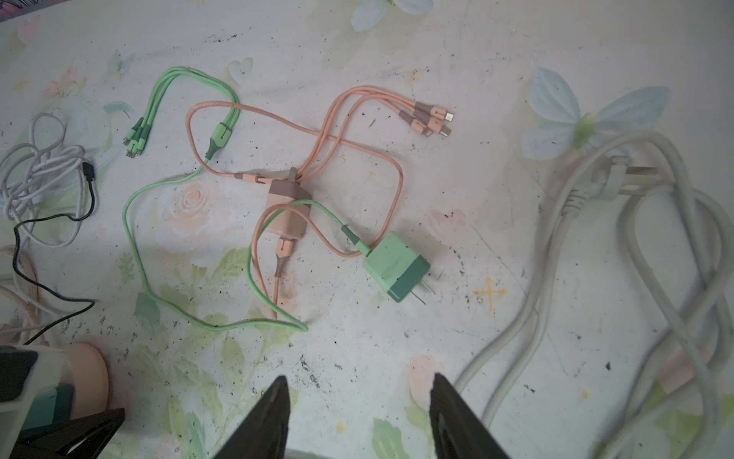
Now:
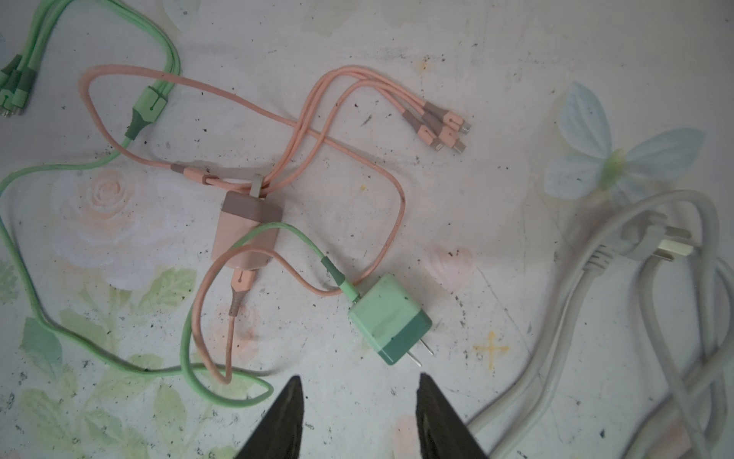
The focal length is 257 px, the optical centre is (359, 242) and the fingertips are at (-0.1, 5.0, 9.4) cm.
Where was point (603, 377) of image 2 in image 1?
[601, 312]
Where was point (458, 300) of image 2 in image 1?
[456, 253]
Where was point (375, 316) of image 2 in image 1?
[383, 263]
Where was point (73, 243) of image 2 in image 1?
[169, 237]
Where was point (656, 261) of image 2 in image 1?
[636, 200]
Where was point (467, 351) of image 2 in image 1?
[468, 296]
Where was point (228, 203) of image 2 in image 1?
[272, 188]
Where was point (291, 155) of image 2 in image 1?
[316, 155]
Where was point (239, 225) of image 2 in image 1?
[280, 201]
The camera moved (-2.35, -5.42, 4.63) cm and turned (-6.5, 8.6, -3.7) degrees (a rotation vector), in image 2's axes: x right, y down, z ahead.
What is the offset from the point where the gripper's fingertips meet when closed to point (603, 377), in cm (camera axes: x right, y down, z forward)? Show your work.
Same point in image 1: (601, 312)
Lens distortion: small
Without the rotation = (601, 312) rotated by (6.5, -8.6, 3.7) degrees = (529, 288)
Shift in y = 288 - 377 = -89 px
Pixels from centre = 288 - 242 = 46 px
Depth = (focal length * move down - pixels from centre * move ahead) / shift = (257 * (-5.42) - 46 * 4.63) / (-89) = (-1392.94 - 212.98) / (-89) = -1605.92 / (-89) = 18.0 cm
Right of the camera: about 17.2 cm
Down from the camera: about 8.8 cm
From the fingertips = (right, down, depth) - fingertips = (17.2, 8.8, 18.0) - (-0.1, 5.0, 9.4) = (17.3, 3.8, 8.6) cm
Would the fingertips close on that exact spot? no
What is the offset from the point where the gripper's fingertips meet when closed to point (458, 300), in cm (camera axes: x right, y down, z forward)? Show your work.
Same point in image 1: (456, 253)
Lens distortion: small
Without the rotation = (456, 253) rotated by (6.5, -8.6, 3.7) degrees = (414, 229)
Shift in y = 229 - 300 = -71 px
Pixels from centre = 229 - 242 = -13 px
Depth = (focal length * move down - pixels from centre * move ahead) / shift = (257 * (-5.42) - (-13) * 4.63) / (-71) = (-1392.94 - (-60.19)) / (-71) = -1332.75 / (-71) = 18.8 cm
Right of the camera: about 7.2 cm
Down from the camera: about 3.9 cm
From the fingertips = (right, down, depth) - fingertips = (7.2, 3.9, 18.8) - (-0.1, 5.0, 9.4) = (7.3, -1.1, 9.4) cm
Would the fingertips close on that exact spot? no
